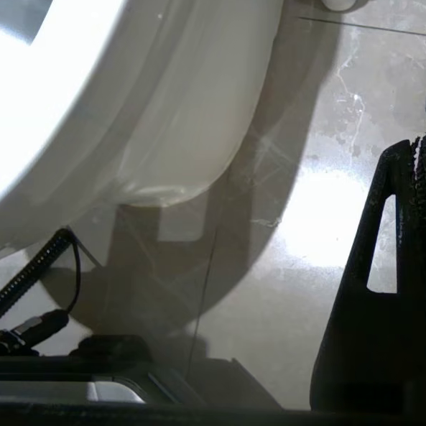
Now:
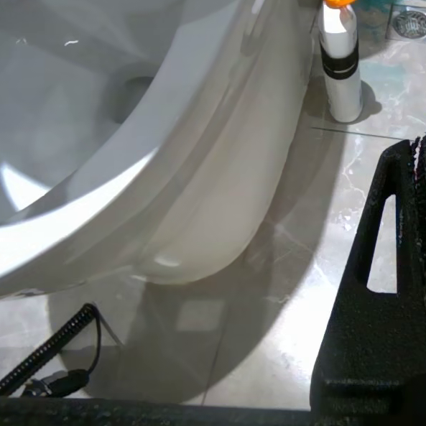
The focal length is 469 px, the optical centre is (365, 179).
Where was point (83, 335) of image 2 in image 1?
[61, 261]
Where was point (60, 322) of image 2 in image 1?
[35, 249]
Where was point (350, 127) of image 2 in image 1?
[345, 17]
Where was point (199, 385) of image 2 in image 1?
[190, 312]
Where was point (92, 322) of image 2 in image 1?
[69, 248]
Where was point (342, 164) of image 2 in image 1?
[335, 63]
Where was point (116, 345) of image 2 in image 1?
[96, 267]
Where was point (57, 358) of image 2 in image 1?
[38, 285]
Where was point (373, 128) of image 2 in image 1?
[373, 18]
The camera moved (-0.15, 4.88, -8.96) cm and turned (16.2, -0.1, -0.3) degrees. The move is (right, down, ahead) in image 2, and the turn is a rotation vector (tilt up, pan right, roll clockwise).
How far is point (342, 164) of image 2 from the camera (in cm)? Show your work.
Match in image 1: (335, 63)
Lens distortion: small
With the camera's turn undone = (335, 63) rotated by (-16.2, 0.1, 0.3) degrees = (337, 198)
Parallax in y = 198 - 164 = 34 px
Pixels from centre = 198 - 179 = 19 px
Depth = (focal length × move down - pixels from centre × move ahead) / parallax = (469 × 4.88 - 19 × (-8.96)) / 34 = (2288.72 - (-170.24)) / 34 = 2458.96 / 34 = 72.3 cm
